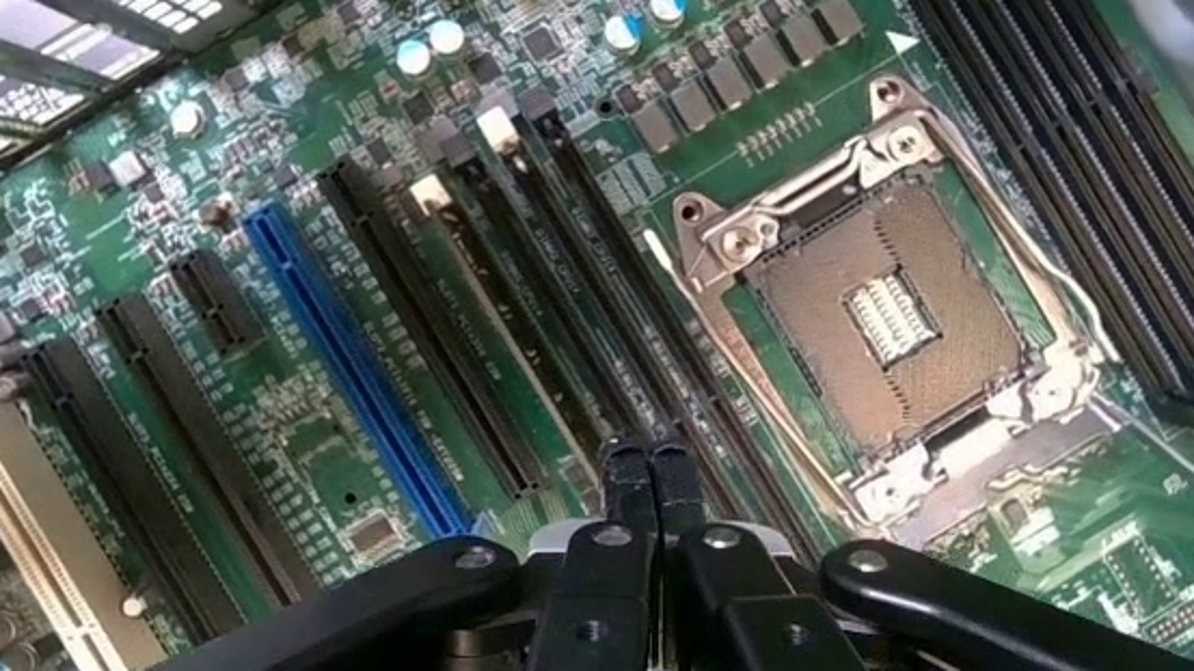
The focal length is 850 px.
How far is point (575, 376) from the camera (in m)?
0.204
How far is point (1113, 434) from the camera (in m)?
0.205
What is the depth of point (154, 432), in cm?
20.6
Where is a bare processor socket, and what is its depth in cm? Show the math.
Pixel: (892, 313)
Edges: (797, 170), (997, 462)
Size in pixels = √((997 − 797)² + (462 − 170)²) = 354 px
Actual size ≈ 8.4 cm
Depth = focal length × actual size ÷ size in pixels = 850 × 8.4 ÷ 354 = 20.2 cm
